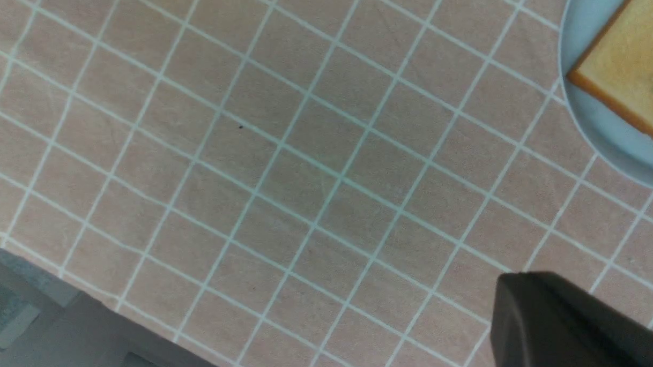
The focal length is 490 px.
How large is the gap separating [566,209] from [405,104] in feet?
0.443

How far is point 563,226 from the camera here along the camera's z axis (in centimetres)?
33.8

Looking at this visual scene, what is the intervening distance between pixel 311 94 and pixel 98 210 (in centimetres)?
17.5

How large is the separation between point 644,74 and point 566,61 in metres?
0.047

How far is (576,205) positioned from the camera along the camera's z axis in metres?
0.337

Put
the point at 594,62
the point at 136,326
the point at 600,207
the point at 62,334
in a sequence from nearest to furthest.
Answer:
the point at 594,62, the point at 600,207, the point at 136,326, the point at 62,334

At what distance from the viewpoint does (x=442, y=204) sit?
341 millimetres

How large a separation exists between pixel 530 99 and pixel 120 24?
286mm

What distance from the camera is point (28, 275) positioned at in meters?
0.522

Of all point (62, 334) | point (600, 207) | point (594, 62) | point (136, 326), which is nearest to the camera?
point (594, 62)

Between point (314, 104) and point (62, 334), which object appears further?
point (62, 334)

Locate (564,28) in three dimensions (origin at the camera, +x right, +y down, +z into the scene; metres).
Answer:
(0.158, -0.103, 0.324)

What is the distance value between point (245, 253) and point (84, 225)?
118 mm

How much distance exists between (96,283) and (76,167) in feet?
0.281

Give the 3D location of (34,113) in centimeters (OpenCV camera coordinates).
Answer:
(-20.7, -4.9, 35.1)

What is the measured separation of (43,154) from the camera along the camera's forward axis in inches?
13.93

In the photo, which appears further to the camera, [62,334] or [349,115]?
[62,334]

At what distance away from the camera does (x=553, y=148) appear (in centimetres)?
33.4

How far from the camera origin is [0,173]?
1.171 feet

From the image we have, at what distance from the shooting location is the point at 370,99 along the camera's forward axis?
0.338 metres

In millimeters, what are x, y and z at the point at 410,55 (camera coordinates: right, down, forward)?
(57, -87, 334)

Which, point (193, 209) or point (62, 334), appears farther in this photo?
point (62, 334)

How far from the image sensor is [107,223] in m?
0.356
